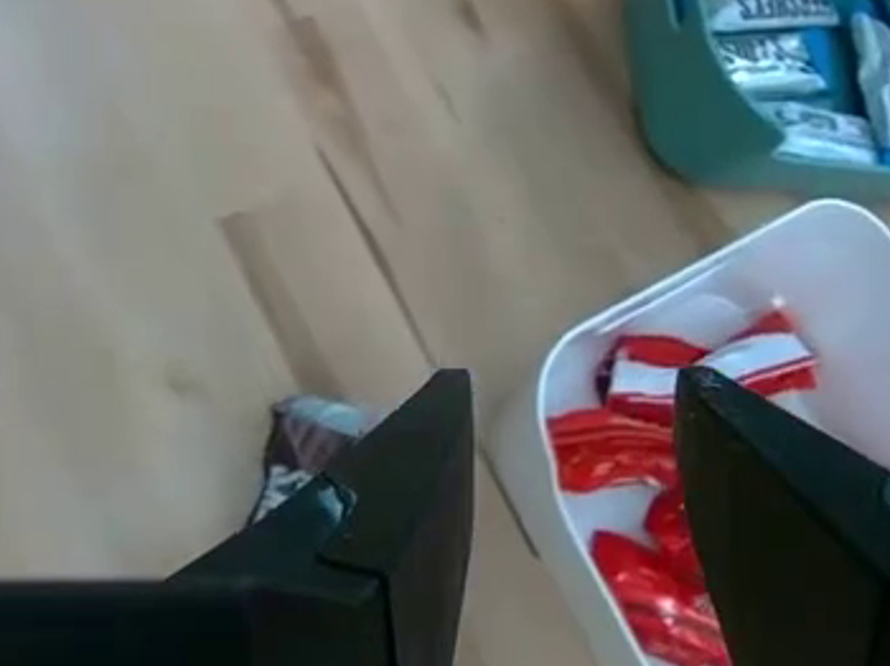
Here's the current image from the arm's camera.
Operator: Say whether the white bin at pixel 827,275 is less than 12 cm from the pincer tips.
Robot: No.
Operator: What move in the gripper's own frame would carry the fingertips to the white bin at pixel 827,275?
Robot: Right by 9.8 cm, down by 4.8 cm and forward by 17.5 cm.
